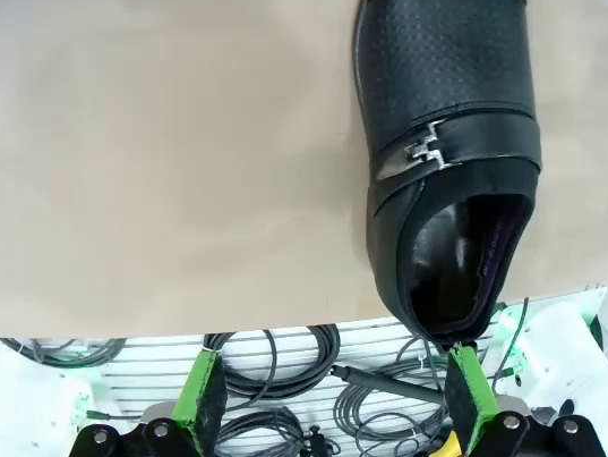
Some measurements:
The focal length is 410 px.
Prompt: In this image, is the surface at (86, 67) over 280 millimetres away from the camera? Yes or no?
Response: no

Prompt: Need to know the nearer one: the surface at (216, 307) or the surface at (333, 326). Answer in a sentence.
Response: The nearer one is the surface at (216, 307).

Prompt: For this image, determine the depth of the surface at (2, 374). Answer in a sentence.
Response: It's about 454 millimetres away.

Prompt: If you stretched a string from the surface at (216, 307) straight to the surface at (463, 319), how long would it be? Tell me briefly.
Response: approx 178 millimetres

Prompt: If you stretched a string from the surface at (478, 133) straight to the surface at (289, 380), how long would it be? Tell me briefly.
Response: Close to 468 millimetres.

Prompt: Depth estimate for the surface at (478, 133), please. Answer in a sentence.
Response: That's 171 millimetres.

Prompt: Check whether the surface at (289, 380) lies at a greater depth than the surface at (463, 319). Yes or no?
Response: yes

